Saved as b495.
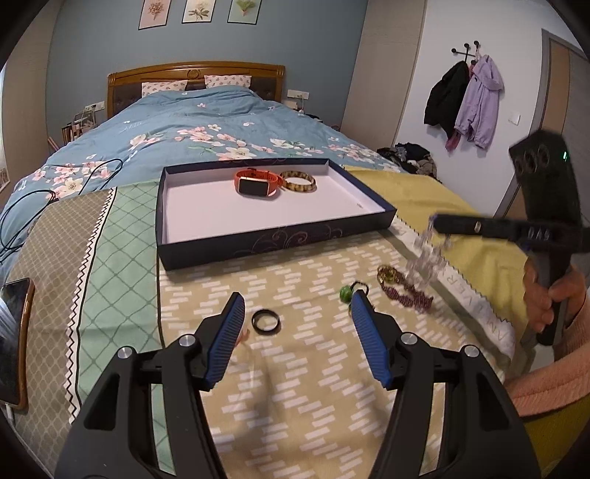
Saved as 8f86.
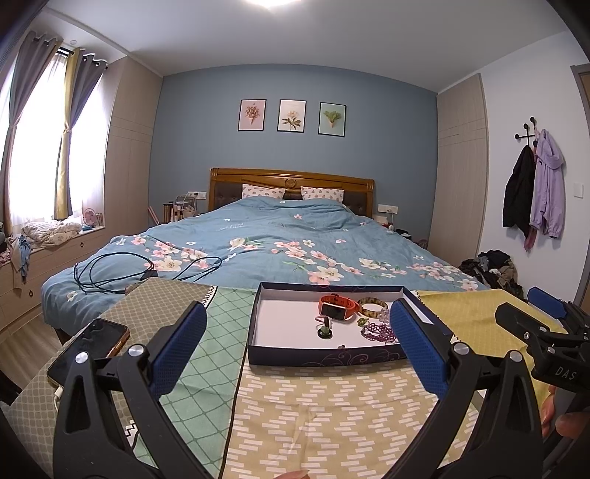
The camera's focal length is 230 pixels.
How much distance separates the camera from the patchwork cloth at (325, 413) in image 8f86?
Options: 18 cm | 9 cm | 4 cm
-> 18 cm
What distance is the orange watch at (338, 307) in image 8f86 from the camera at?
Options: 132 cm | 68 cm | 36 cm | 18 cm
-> 36 cm
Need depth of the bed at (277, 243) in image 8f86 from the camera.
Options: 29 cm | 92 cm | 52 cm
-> 92 cm
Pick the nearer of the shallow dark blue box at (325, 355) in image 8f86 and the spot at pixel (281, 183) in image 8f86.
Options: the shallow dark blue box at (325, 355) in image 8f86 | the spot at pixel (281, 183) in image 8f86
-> the shallow dark blue box at (325, 355) in image 8f86
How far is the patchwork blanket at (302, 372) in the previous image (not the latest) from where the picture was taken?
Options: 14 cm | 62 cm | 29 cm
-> 14 cm
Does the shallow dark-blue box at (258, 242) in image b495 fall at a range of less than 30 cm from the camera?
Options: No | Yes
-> Yes
